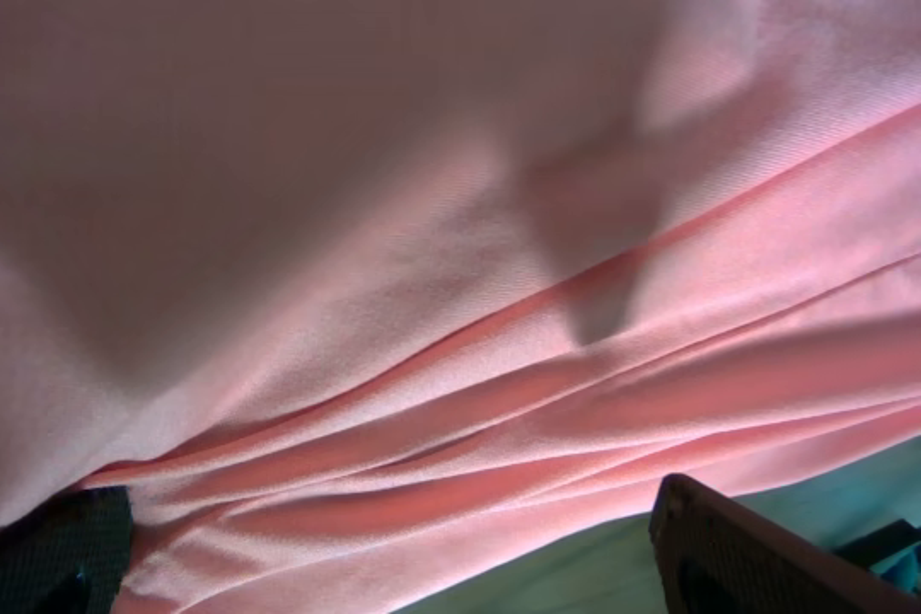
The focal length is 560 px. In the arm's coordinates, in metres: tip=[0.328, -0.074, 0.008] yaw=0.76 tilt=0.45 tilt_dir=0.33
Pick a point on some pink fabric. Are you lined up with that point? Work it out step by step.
Pink fabric: pixel (365, 272)
Where the gripper would land: (342, 438)
Error right in the picture ≈ 0.006 m
Error up in the picture ≈ 0.036 m
Picture right, in the arm's axes = (cos(yaw), sin(yaw)) = (cos(0.76), sin(0.76)) = (0.725, 0.689)
Picture up, in the arm's axes = (-sin(yaw), cos(yaw)) = (-0.689, 0.725)
Move = error right · picture right + error up · picture up = 0.006 · (0.725, 0.689) + 0.036 · (-0.689, 0.725) = (-0.020, 0.030) m
Goal = tip + move = (0.328, -0.074) + (-0.020, 0.030) = (0.308, -0.044) m
Length of the move = √((-0.020)² + 0.030²) = 0.036 m
Lined up (within 0.02 m)? 0.036 ≥ 0.02, so no
